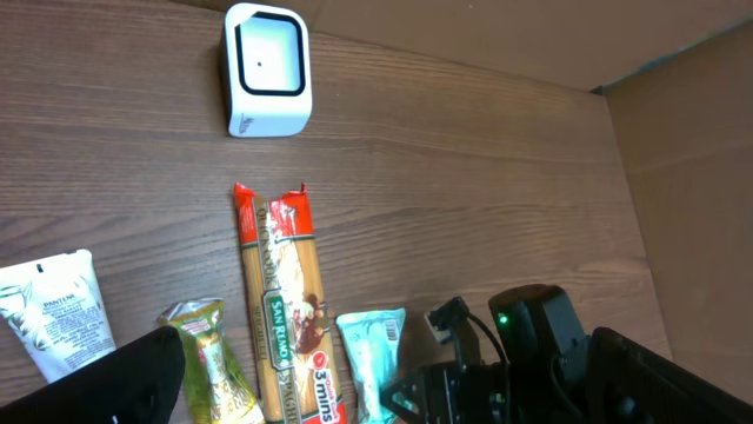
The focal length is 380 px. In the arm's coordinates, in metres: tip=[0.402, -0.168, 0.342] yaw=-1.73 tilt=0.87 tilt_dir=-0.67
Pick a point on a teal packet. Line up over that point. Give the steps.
Teal packet: pixel (370, 329)
Where the gripper would land: (210, 326)
Gap right in the image ≈ 0.180 m
Gap up in the image ≈ -0.004 m
Image right, in the arm's axes = (cos(yaw), sin(yaw)) = (cos(-1.73), sin(-1.73)) = (-0.159, -0.987)
Image up, in the arm's axes = (-sin(yaw), cos(yaw)) = (0.987, -0.159)
Move = gap right × image right + gap up × image up = 0.180 × (-0.159, -0.987) + (-0.004) × (0.987, -0.159) = (-0.033, -0.177) m
Target = tip + move = (0.402, -0.168) + (-0.033, -0.177) = (0.369, -0.345) m
Length of the move = √((-0.033)² + (-0.177)²) = 0.180 m
Lined up before the move (within 0.02 m)? 0.180 ≥ 0.02, so no
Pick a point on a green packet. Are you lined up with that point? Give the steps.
Green packet: pixel (224, 404)
Where the gripper would land: (210, 326)
Gap right in the image ≈ 0.020 m
Gap up in the image ≈ -0.067 m
Image right, in the arm's axes = (cos(yaw), sin(yaw)) = (cos(-1.73), sin(-1.73)) = (-0.159, -0.987)
Image up, in the arm's axes = (-sin(yaw), cos(yaw)) = (0.987, -0.159)
Move = gap right × image right + gap up × image up = 0.020 × (-0.159, -0.987) + (-0.067) × (0.987, -0.159) = (-0.069, -0.009) m
Target = tip + move = (0.402, -0.168) + (-0.069, -0.009) = (0.333, -0.177) m
Length of the move = √((-0.069)² + (-0.009)²) = 0.070 m
Lined up (within 0.02 m)? 0.070 ≥ 0.02, so no
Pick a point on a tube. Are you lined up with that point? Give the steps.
Tube: pixel (51, 296)
Where the gripper would land: (210, 326)
Gap right in the image ≈ -0.121 m
Gap up in the image ≈ 0.022 m
Image right, in the arm's axes = (cos(yaw), sin(yaw)) = (cos(-1.73), sin(-1.73)) = (-0.159, -0.987)
Image up, in the arm's axes = (-sin(yaw), cos(yaw)) = (0.987, -0.159)
Move = gap right × image right + gap up × image up = -0.121 × (-0.159, -0.987) + 0.022 × (0.987, -0.159) = (0.041, 0.116) m
Target = tip + move = (0.402, -0.168) + (0.041, 0.116) = (0.443, -0.052) m
Length of the move = √(0.041² + 0.116²) = 0.123 m
Lined up (within 0.02 m)? 0.123 ≥ 0.02, so no
